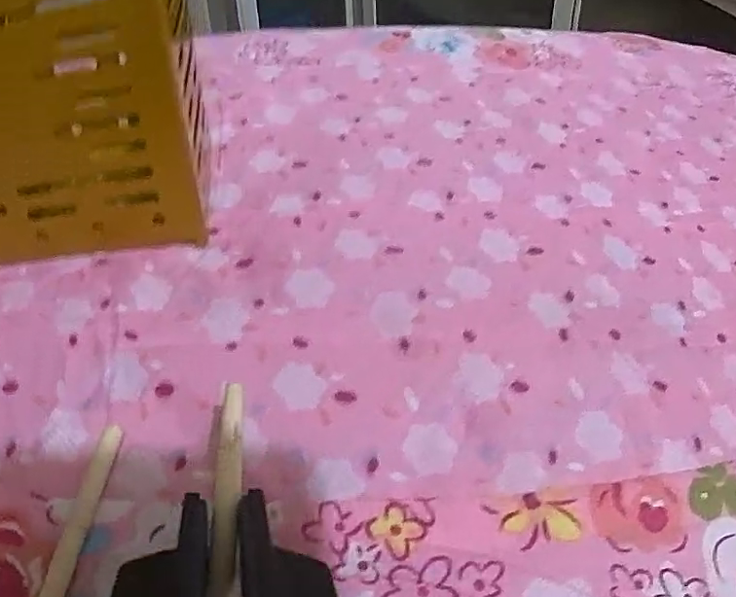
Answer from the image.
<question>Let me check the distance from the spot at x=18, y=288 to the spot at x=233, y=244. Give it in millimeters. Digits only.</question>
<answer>81</answer>
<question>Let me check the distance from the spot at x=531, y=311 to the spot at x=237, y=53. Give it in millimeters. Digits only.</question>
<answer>221</answer>
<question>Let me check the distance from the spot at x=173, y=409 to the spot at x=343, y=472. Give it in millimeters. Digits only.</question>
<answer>51</answer>
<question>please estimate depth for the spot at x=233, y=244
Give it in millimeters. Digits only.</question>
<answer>210</answer>
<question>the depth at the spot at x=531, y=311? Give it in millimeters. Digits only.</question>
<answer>195</answer>
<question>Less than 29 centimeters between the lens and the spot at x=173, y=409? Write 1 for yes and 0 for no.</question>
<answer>1</answer>
